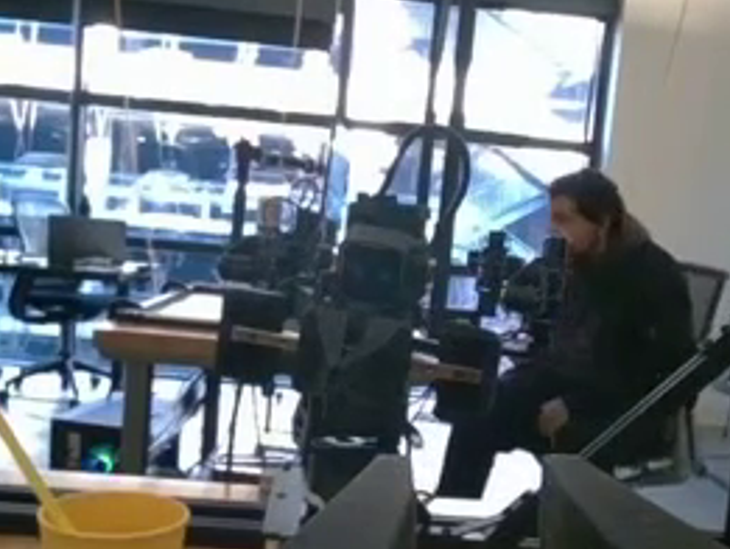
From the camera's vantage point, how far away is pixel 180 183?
455.9 cm

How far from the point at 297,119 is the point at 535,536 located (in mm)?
3934

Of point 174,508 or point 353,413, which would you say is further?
point 353,413

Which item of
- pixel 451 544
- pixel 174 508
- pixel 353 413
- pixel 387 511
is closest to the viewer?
pixel 387 511

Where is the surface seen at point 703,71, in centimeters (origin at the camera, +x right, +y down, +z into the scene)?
(161.2, -96.1, 431.7)

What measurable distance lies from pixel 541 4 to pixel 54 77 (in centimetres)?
240.8

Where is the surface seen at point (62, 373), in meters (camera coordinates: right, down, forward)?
(-1.400, 0.465, 4.240)

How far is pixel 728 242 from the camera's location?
14.101 ft

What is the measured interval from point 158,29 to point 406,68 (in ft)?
4.017

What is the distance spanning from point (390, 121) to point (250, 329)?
157.01 inches

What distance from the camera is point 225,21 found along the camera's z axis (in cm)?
454.0

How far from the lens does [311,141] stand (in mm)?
4554

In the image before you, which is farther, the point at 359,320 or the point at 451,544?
the point at 451,544

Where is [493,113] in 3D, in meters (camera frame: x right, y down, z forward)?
(0.643, -0.793, 4.552)

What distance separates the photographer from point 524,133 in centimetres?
454.9

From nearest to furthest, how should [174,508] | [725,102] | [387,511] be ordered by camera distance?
[387,511]
[174,508]
[725,102]

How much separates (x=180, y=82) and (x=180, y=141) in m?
0.284

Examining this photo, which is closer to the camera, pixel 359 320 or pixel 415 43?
pixel 359 320

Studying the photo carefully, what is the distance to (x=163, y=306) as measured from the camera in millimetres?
2330

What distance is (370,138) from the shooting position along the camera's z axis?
14.848 feet

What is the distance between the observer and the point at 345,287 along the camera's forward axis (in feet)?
2.053

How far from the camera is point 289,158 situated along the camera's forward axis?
439.3cm

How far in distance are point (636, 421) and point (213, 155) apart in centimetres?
398.2
